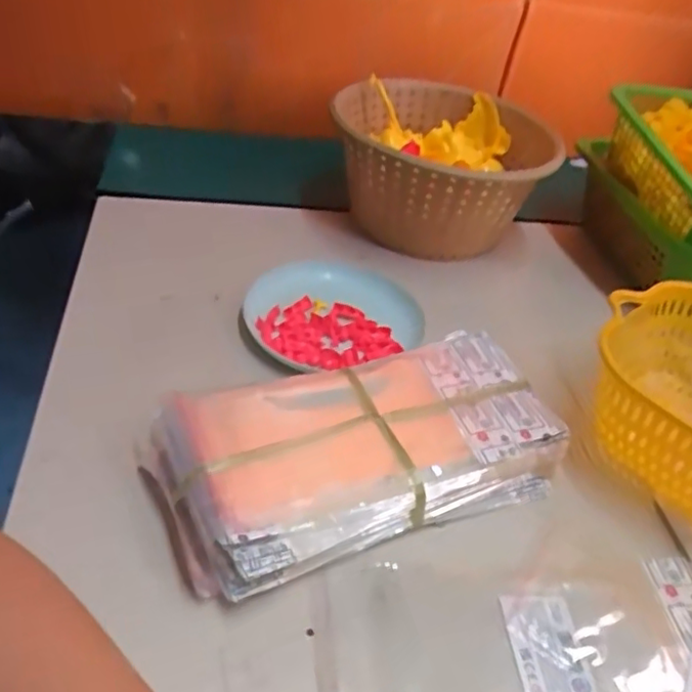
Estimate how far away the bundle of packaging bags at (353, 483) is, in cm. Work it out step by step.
Edge pixels: (179, 557), (563, 422)
Actual span ≈ 26.9 cm
Span in the image = √((563 - 179)² + (557 - 422)²) = 407 px
Focal length ≈ 650 px
Distance = focal length · actual span / span in the image = 650 · 26.9 / 407 = 43.0 cm
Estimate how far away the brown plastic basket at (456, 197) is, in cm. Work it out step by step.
Edge pixels: (344, 157), (564, 157)
Actual span ≈ 23.5 cm
Span in the image = 564 - 344 = 220 px
Distance = focal length · actual span / span in the image = 650 · 23.5 / 220 = 69.4 cm
